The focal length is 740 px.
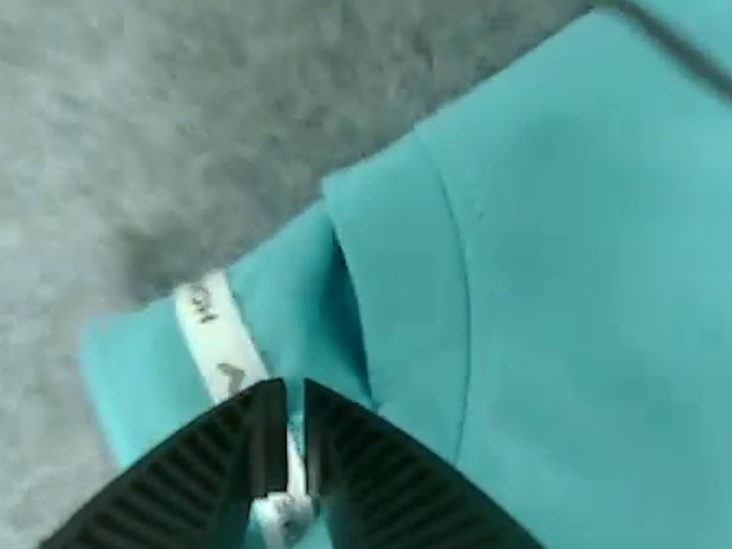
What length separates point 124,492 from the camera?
0.10 m

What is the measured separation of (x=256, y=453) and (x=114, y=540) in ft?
0.10

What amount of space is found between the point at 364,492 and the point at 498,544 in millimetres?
20

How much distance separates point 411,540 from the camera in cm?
9.4

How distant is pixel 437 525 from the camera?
0.10 metres

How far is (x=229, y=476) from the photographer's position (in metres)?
0.11

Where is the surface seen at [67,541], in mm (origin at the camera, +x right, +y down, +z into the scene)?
(-37, 33, 91)

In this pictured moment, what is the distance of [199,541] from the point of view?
9.3cm

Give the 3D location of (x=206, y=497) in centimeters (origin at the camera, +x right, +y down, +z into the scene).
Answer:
(-2.2, 3.0, 10.0)

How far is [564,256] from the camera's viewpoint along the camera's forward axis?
0.15 metres

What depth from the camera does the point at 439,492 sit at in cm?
10.2

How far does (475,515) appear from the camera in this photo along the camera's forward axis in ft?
0.32

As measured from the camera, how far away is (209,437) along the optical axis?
4.45 inches

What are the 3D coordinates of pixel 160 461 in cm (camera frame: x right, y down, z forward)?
(-3.0, 2.7, 10.6)
